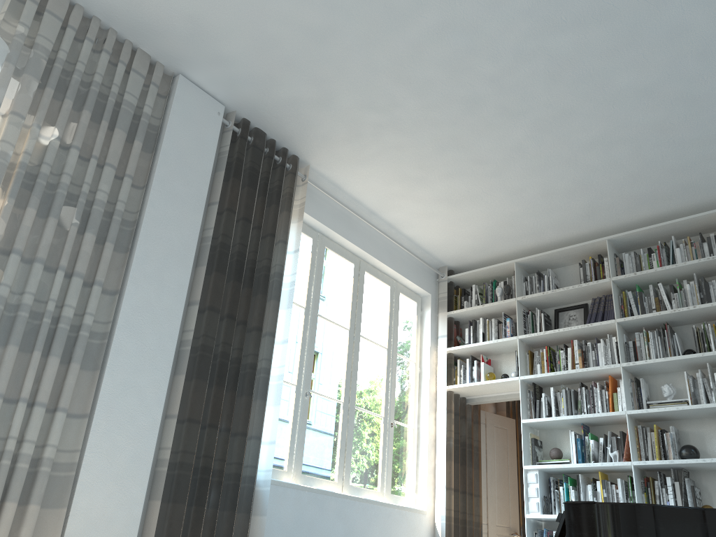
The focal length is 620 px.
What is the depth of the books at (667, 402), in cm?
466.1
